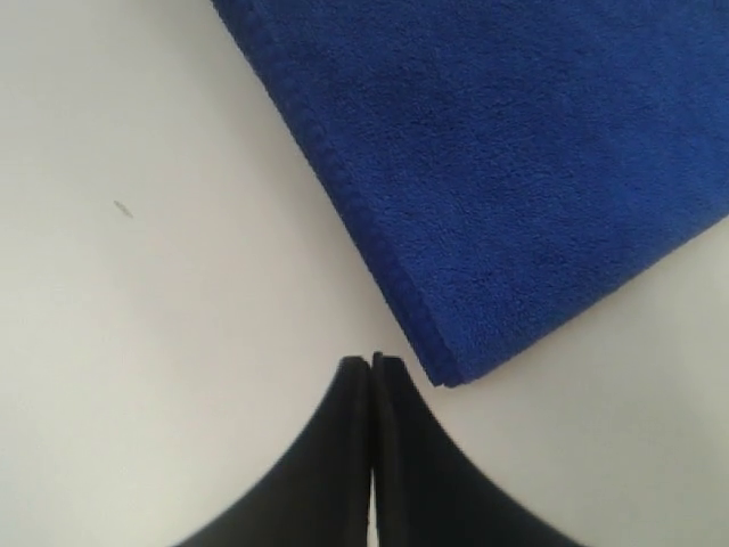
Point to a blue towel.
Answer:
(524, 171)
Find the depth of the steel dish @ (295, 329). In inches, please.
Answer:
I can't find the steel dish in this picture.
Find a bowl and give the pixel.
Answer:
I can't spot any bowl.
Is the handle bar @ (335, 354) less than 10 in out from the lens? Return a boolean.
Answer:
The camera can't see the handle bar from here.
